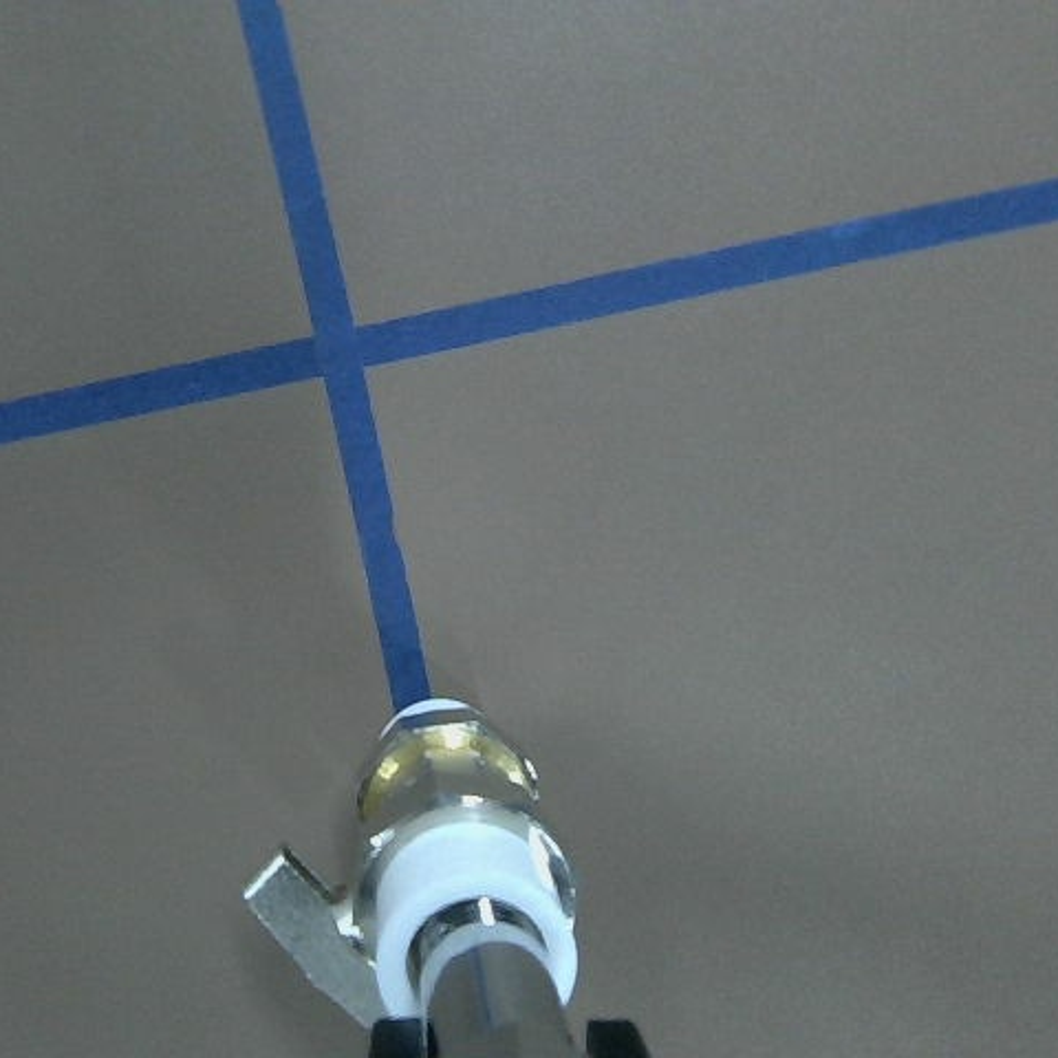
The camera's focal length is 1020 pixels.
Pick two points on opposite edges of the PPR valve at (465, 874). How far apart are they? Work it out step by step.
Real size ≈ 6.2 cm
Endpoints: (348, 1011), (537, 792)
Size in the image = √((537 − 348)² + (1011 − 792)²) = 289 px
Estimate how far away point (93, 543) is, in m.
0.254
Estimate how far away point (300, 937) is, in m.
0.211
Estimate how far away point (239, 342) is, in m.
0.249
